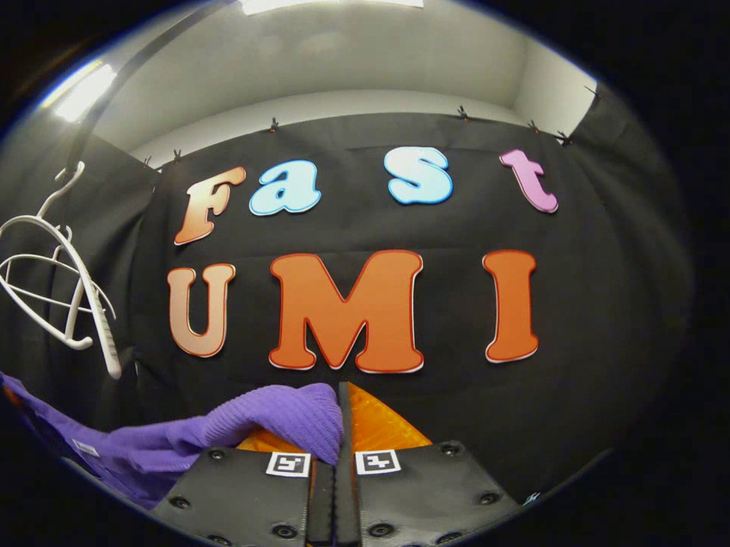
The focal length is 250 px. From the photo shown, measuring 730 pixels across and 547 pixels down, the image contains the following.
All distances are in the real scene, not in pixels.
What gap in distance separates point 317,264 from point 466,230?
1.340 ft

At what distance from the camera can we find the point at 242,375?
1.862ft

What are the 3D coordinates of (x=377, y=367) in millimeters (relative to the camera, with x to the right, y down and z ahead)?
(35, 249, 536)

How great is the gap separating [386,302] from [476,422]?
1.405 feet

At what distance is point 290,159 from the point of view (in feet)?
2.548

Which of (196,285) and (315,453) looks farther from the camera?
(196,285)

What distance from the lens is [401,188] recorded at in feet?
2.194

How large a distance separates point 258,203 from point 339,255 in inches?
14.57

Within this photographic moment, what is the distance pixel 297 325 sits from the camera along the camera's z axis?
1.921 feet

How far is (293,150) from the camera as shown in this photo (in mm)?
795

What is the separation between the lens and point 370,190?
68.3cm

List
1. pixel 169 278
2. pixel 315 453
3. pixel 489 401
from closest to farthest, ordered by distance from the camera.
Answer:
pixel 315 453 < pixel 489 401 < pixel 169 278

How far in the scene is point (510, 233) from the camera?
0.582m

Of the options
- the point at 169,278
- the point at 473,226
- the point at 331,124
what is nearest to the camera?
the point at 473,226

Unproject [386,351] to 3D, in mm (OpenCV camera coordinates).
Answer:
(55, 205, 544)

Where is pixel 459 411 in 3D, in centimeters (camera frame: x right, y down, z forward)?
(24.6, 37.3, 47.8)

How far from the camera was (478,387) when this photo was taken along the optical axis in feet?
1.600

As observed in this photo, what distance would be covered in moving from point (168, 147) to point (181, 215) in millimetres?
1623

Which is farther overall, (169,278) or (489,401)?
(169,278)

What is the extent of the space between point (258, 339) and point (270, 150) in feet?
2.648

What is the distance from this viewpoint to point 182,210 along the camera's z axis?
0.781 meters

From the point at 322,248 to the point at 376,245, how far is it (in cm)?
14.2

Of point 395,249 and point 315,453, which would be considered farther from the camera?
point 395,249
